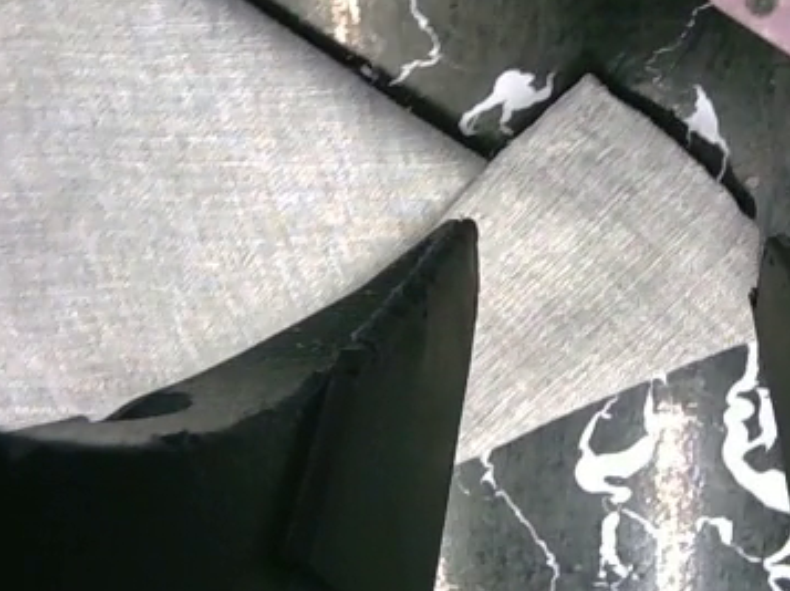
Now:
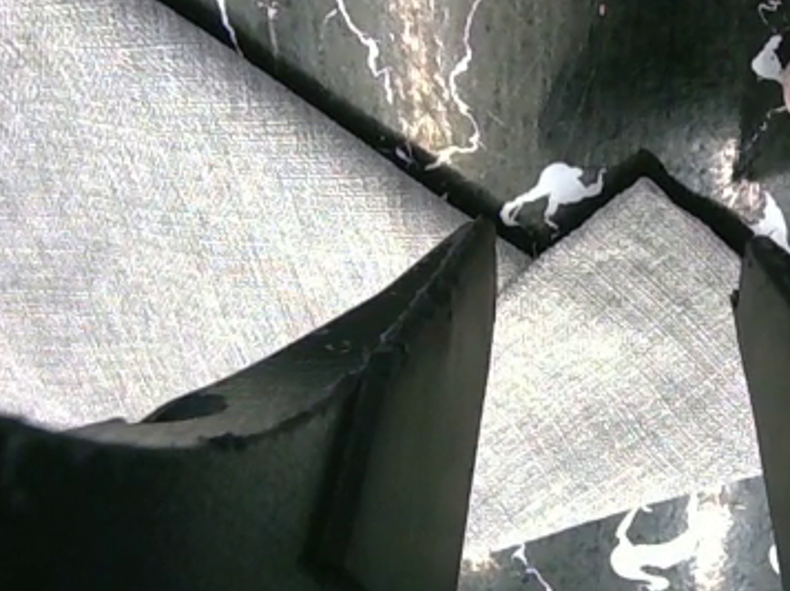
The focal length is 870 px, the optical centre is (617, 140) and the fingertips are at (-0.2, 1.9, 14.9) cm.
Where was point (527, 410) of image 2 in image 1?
[492, 313]
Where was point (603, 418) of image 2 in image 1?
[562, 311]
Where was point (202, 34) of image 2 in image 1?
out of view
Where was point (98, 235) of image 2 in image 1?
[76, 172]
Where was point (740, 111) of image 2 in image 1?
[669, 9]
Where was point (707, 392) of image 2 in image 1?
[655, 274]
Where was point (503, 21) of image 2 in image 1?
out of view
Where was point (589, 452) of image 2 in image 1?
[551, 346]
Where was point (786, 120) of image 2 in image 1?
[710, 14]
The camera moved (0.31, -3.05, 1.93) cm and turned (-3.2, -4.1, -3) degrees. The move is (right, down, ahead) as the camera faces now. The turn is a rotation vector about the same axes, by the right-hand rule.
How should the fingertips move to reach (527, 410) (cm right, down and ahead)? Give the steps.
In image 1: (492, 313)
Lens distortion: small
With the camera's turn undone = (492, 313) rotated by (3.2, 4.1, 3) degrees = (548, 257)
Shift in y = 257 - 410 = -153 px
Pixels from centre = 257 - 140 = 117 px
Depth = (focal length * move down - pixels from centre * move ahead) / shift = (870 * (-3.05) - 117 * 1.93) / (-153) = (-2653.5 - 225.81) / (-153) = -2879.31 / (-153) = 18.8 cm
Right of the camera = (x - centre x) * depth / focal length = (527 - 617) * 18.8 / 870 = -1.9 cm
Down from the camera = (y - centre y) * depth / focal length = (410 - 140) * 18.8 / 870 = 5.8 cm
From the fingertips = (right, down, depth) - fingertips = (-1.9, 5.8, 18.8) - (-0.2, 1.9, 14.9) = (-1.7, 3.9, 3.9) cm
Between the fingers? no
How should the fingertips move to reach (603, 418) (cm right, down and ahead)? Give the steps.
In image 1: (562, 311)
Lens distortion: small
With the camera's turn undone = (562, 311) rotated by (3.2, 4.1, 3) degrees = (617, 259)
Shift in y = 259 - 418 = -159 px
Pixels from centre = 259 - 140 = 119 px
Depth = (focal length * move down - pixels from centre * move ahead) / shift = (870 * (-3.05) - 119 * 1.93) / (-159) = (-2653.5 - 229.67) / (-159) = -2883.17 / (-159) = 18.1 cm
Right of the camera = (x - centre x) * depth / focal length = (603 - 617) * 18.1 / 870 = -0.3 cm
Down from the camera = (y - centre y) * depth / focal length = (418 - 140) * 18.1 / 870 = 5.8 cm
From the fingertips = (right, down, depth) - fingertips = (-0.3, 5.8, 18.1) - (-0.2, 1.9, 14.9) = (-0.1, 3.9, 3.2) cm
Between the fingers? no
